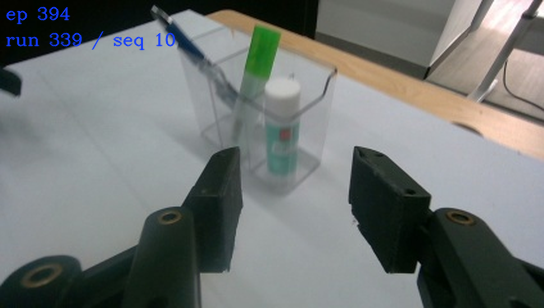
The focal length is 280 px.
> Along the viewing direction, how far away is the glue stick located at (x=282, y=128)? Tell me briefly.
Around 0.193 m.
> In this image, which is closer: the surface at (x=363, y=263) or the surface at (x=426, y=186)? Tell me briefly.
The surface at (x=363, y=263) sits closer.
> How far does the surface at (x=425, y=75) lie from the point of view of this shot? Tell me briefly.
Maybe 1.519 m.
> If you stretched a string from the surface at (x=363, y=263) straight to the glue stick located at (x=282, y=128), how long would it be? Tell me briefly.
Best guess: 0.115 m.
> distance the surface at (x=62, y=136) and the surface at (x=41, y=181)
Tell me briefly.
Around 0.066 m.
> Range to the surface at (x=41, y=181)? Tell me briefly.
0.264 m from the camera.
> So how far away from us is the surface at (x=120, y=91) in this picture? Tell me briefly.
The surface at (x=120, y=91) sits about 0.371 m away.
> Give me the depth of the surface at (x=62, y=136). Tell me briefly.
Estimated at 0.309 m.
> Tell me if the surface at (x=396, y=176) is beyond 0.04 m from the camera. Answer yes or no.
Yes
